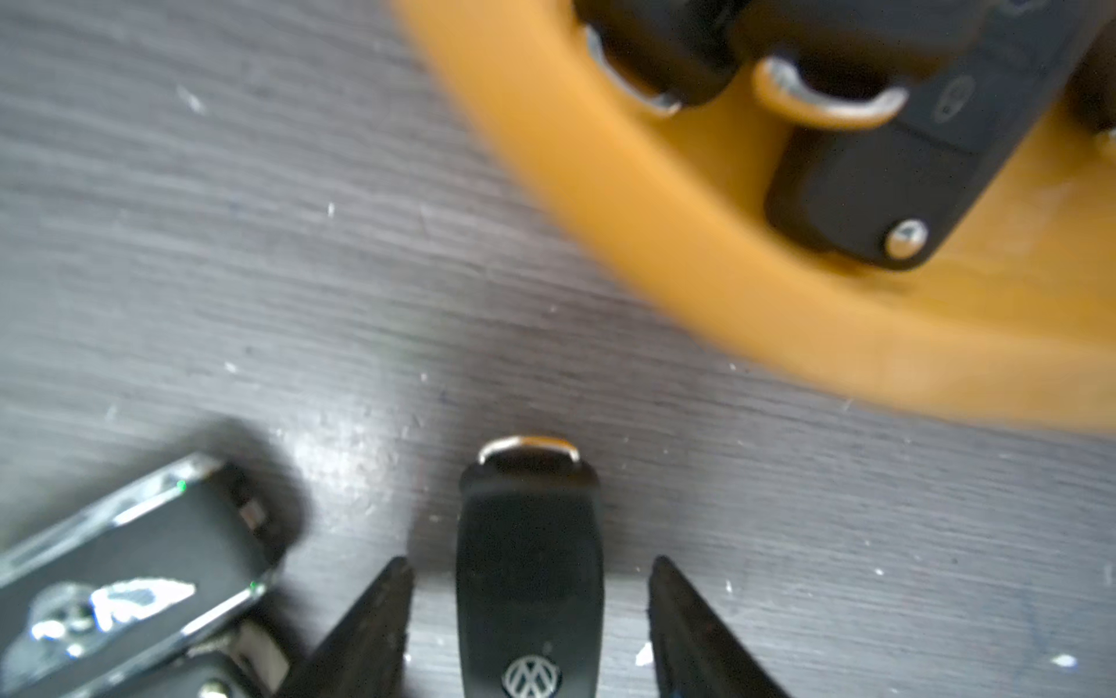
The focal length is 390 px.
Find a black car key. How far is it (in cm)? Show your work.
Location: (529, 534)
Edge pixels: (457, 567), (602, 567)
Size in the image = 602 − 457 = 145 px
True size ≈ 3.0 cm
Depth = focal length × true size ÷ size in the image = 390 × 3.0 ÷ 145 = 8.1 cm
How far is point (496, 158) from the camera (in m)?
0.080
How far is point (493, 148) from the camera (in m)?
0.080
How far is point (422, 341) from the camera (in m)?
0.087
